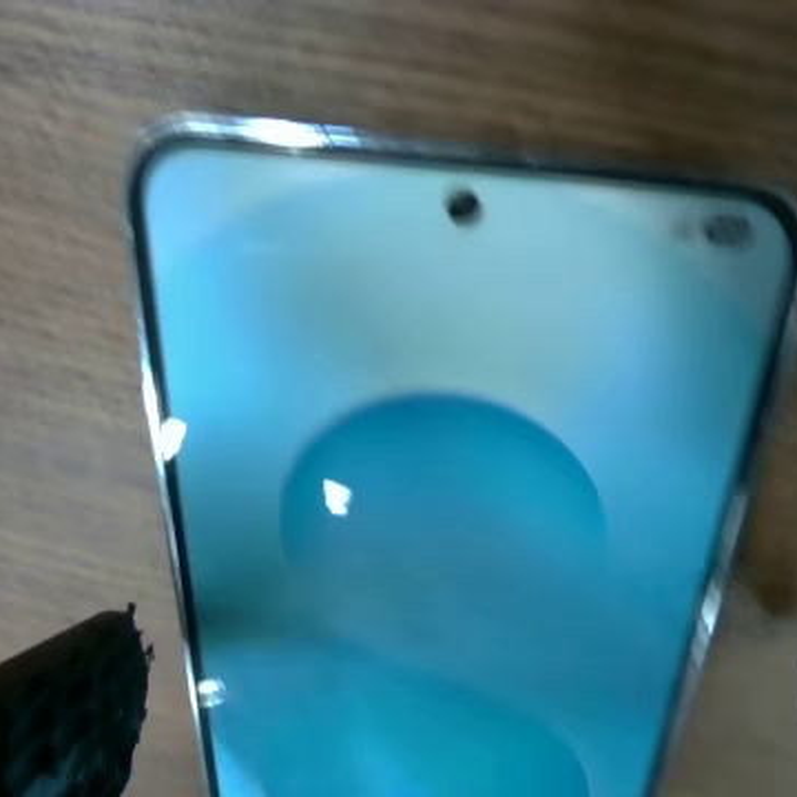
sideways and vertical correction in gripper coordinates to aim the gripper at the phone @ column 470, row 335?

0.2 centimeters to the left; 4.2 centimeters up

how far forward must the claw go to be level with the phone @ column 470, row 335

0.9 centimeters

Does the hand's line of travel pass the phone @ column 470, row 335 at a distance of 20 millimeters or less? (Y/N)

N

